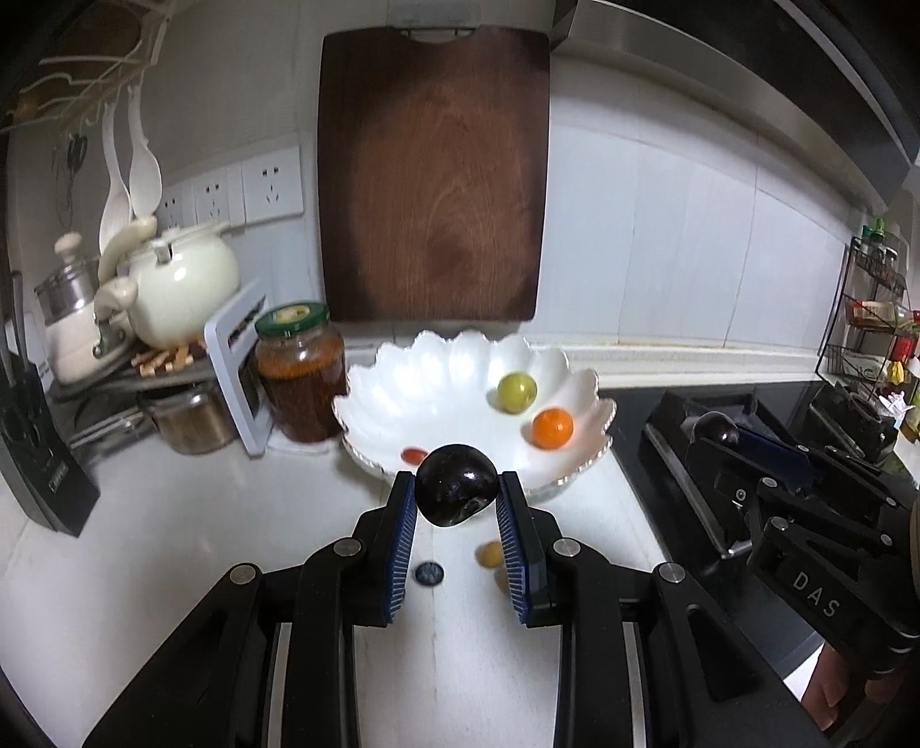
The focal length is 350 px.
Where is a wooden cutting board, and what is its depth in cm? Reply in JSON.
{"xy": [430, 172], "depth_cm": 34.4}
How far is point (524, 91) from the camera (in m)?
0.289
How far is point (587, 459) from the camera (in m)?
0.293
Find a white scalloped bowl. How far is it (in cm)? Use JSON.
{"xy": [379, 397], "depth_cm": 40.7}
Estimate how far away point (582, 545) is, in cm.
7.7
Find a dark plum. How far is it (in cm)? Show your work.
Pixel: (457, 484)
Endpoints: (433, 450), (474, 515)
Span in the image = √((474 − 433)² + (515 − 450)²) = 77 px
True span ≈ 2.6 cm
Depth = focal length × true span ÷ span in the image = 350 × 2.6 ÷ 77 = 11.8 cm
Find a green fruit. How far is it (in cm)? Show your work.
Pixel: (516, 392)
Endpoints: (516, 371), (516, 414)
Span in the image = 414 − 371 = 43 px
True span ≈ 5.0 cm
Depth = focal length × true span ÷ span in the image = 350 × 5.0 ÷ 43 = 40.7 cm
